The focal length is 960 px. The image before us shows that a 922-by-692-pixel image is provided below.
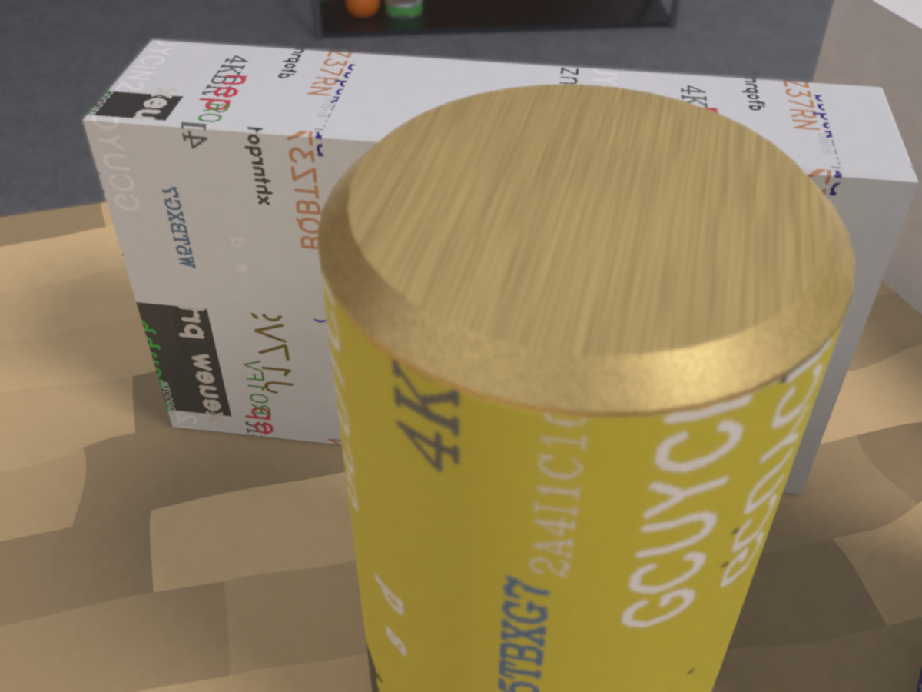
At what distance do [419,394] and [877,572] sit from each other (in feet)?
0.532

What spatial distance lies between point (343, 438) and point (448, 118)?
46mm

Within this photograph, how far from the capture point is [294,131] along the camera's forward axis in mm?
189

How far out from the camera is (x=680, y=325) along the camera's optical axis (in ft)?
0.328

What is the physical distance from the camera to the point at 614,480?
0.340 ft

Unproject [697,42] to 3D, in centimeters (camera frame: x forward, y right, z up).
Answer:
(221.1, 54.4, 69.7)

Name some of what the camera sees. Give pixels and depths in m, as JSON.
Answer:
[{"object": "can", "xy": [571, 383], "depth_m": 0.097}]

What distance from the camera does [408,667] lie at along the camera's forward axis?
148 millimetres

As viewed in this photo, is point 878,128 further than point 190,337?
No

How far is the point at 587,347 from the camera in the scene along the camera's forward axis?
0.098m

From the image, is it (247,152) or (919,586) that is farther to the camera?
(919,586)

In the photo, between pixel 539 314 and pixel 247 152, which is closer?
pixel 539 314

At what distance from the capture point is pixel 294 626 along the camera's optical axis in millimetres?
211

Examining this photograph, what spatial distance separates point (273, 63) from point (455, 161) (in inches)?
4.05

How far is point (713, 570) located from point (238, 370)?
0.474ft

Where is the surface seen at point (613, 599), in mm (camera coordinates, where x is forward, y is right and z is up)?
(119, 19, -31)

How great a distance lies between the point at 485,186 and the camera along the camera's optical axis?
11.9 centimetres

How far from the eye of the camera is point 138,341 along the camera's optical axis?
0.280 meters
